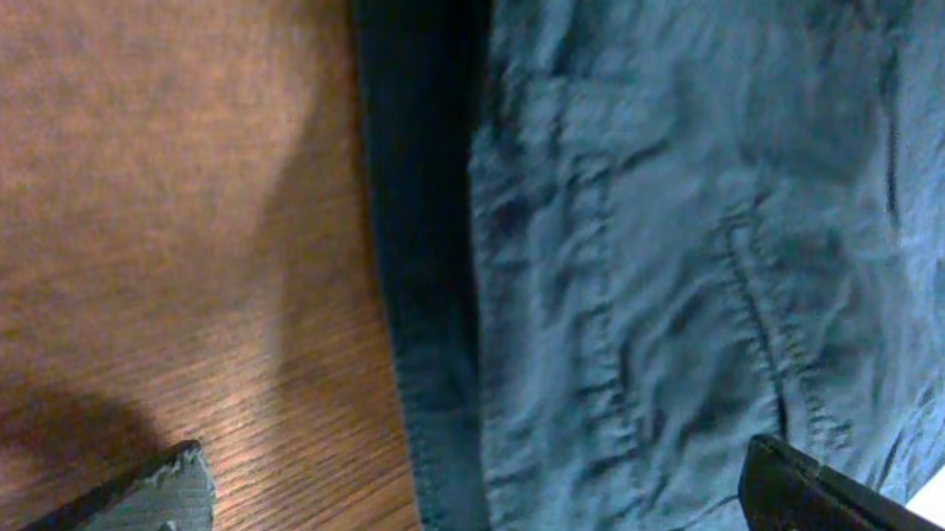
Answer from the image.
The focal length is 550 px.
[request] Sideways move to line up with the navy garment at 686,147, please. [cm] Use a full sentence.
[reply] The lateral move that lines the hand up with the navy garment at 686,147 is 5.9 cm right.
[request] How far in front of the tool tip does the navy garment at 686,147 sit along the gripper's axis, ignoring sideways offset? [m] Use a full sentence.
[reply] In the pointing direction, the distance still to close between the jaws and the navy garment at 686,147 is 0.084 m.
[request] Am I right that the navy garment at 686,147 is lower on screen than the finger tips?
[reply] No.
